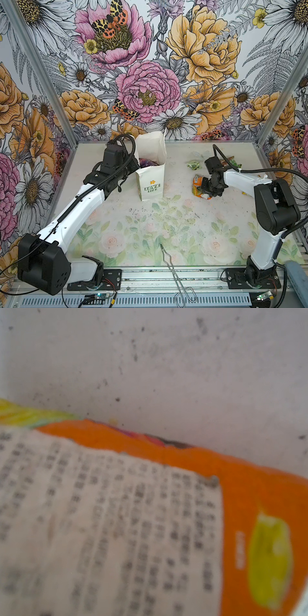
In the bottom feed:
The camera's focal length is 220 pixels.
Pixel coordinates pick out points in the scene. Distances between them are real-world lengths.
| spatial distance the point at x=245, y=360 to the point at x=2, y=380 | 10.1 cm |
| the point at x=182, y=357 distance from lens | 8.3 cm |
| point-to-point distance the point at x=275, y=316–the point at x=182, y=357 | 3.2 cm |
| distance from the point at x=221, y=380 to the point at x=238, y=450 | 2.6 cm |
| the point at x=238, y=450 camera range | 8.9 cm |
